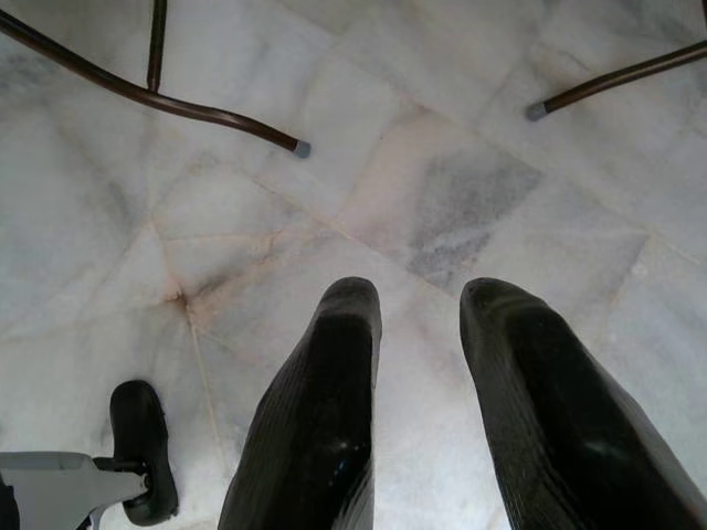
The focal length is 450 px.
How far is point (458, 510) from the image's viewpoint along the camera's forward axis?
0.610m

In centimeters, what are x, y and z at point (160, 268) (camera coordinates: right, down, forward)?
(-30.2, 1.2, 68.9)

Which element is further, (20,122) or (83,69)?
(20,122)

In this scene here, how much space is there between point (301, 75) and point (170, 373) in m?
0.525

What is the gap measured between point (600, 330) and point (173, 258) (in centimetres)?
65.3

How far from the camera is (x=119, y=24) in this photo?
0.808m

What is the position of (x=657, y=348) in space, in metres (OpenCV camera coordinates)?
(0.442, 0.128, 0.649)

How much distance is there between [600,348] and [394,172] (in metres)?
0.404

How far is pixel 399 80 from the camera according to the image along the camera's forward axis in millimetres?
753

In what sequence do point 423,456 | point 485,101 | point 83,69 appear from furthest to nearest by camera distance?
point 485,101, point 423,456, point 83,69

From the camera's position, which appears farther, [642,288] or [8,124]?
[8,124]

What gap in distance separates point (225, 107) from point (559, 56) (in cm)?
57.8

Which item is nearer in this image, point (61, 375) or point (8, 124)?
point (61, 375)

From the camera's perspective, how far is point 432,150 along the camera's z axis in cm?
72.0

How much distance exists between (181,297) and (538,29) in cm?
75.7

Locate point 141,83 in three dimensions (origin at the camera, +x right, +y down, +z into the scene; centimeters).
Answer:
(-36.8, -30.7, 76.3)

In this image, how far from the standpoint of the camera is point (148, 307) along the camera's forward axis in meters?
0.677

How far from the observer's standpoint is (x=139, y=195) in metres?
0.716

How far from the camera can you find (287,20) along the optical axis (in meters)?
0.787

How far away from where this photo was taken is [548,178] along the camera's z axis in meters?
0.704

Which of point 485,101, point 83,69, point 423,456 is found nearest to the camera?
point 83,69

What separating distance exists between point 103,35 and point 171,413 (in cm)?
68.0

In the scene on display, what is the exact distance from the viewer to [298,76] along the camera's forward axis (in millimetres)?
757
